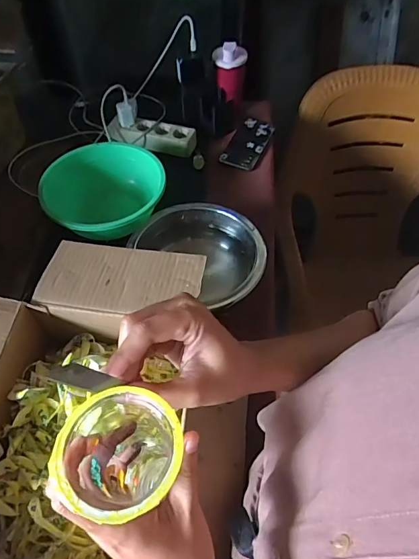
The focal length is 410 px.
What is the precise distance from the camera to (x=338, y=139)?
4.015ft

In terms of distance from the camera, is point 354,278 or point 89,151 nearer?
point 89,151

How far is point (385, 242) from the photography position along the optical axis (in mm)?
1314

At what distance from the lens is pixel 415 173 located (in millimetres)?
1263

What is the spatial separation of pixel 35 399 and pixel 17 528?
0.499 ft

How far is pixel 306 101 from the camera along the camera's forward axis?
114.1 cm

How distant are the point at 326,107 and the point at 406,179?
32.6 centimetres

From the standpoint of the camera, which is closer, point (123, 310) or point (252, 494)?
point (252, 494)

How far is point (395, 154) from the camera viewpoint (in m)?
1.26

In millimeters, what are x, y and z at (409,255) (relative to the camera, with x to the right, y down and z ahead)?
(614, -68, 1324)

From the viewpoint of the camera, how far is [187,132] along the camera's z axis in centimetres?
94.8

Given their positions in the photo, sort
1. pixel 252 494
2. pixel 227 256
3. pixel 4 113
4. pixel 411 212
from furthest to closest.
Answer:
pixel 411 212, pixel 4 113, pixel 227 256, pixel 252 494

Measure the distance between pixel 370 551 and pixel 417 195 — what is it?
1.25m

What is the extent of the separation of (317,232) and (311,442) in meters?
1.08

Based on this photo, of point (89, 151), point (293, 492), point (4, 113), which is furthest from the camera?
point (4, 113)

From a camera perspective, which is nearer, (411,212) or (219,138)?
(219,138)

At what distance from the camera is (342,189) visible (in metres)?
1.27

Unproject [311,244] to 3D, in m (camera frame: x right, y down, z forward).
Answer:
(0.311, -0.103, 1.305)

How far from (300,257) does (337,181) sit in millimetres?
241

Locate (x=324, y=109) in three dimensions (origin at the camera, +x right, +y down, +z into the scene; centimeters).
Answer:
(30.6, -45.0, 117.4)

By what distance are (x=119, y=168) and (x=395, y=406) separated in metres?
0.74

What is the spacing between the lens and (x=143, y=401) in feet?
0.80

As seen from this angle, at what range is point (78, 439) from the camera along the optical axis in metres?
0.24
